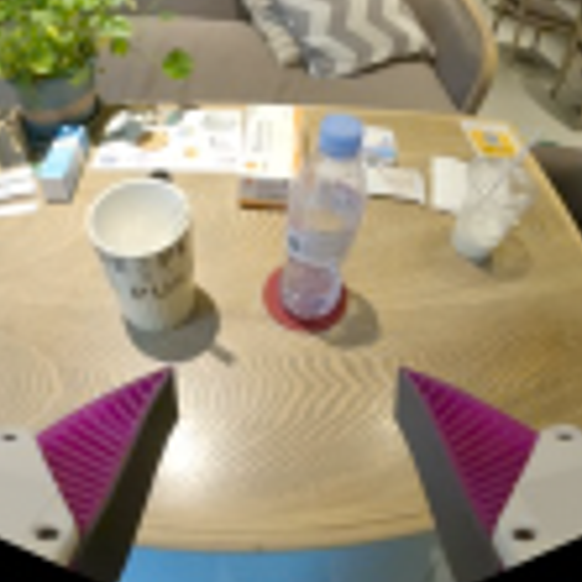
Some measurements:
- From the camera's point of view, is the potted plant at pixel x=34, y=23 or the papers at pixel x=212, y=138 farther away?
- the papers
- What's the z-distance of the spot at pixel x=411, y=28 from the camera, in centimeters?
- 119.0 centimeters
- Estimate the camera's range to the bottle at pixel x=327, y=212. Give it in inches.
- 13.3 inches
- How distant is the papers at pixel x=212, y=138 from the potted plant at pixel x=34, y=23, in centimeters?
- 31.1 centimeters
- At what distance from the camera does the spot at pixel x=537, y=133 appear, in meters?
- 2.045 meters
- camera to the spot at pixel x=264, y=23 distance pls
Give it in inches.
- 47.9 inches
